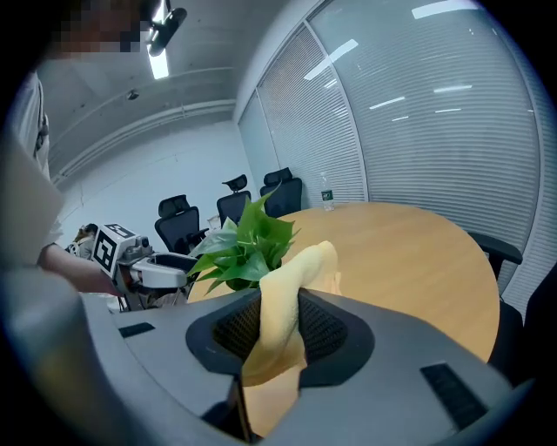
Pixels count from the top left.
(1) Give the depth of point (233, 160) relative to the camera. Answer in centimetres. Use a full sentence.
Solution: Relative to the camera, point (233, 160) sits at a depth of 251.5 centimetres.
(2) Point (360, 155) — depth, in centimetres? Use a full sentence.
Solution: From the lens, point (360, 155) is about 78.0 centimetres away.
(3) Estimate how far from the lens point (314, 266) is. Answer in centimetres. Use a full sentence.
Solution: Point (314, 266) lies at roughly 11.9 centimetres from the camera.
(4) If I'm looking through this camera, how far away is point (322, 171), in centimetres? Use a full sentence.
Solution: From where the picture was taken, point (322, 171) is about 116.0 centimetres away.
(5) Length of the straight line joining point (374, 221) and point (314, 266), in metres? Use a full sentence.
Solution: Between point (374, 221) and point (314, 266), the distance is 0.509 metres.
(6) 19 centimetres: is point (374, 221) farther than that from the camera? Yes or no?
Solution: yes
